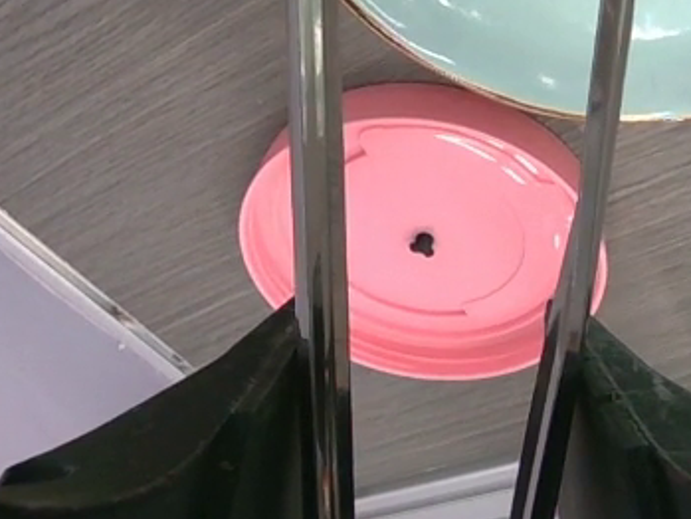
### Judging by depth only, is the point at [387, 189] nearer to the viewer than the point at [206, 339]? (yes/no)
Yes.

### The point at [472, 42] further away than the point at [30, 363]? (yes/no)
No.

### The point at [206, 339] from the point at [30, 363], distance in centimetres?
10.8 cm.

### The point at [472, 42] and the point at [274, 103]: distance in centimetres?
7.8 cm.

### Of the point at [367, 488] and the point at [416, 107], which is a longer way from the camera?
The point at [367, 488].

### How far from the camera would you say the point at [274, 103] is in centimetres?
27.7 cm.

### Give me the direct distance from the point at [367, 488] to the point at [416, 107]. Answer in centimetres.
24.8 cm.

